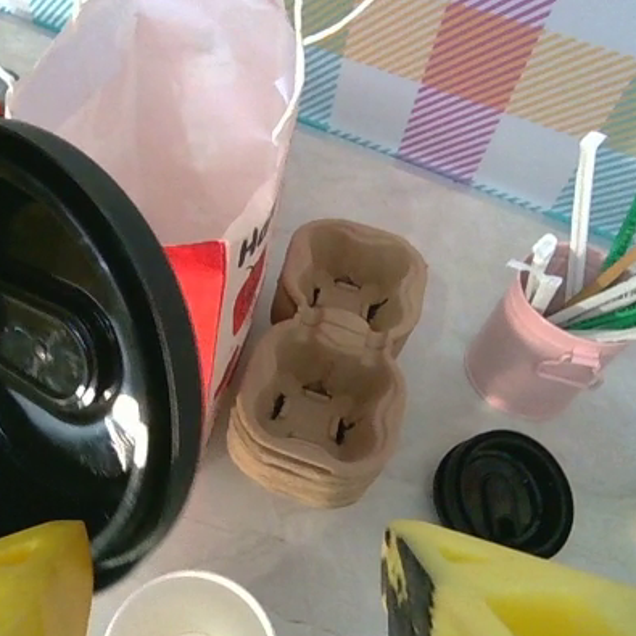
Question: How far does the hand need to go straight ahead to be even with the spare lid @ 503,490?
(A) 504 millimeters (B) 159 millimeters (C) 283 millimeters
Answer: C

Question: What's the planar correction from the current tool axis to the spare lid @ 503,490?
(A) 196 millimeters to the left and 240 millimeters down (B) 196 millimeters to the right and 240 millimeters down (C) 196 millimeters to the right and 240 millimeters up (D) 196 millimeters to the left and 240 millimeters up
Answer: B

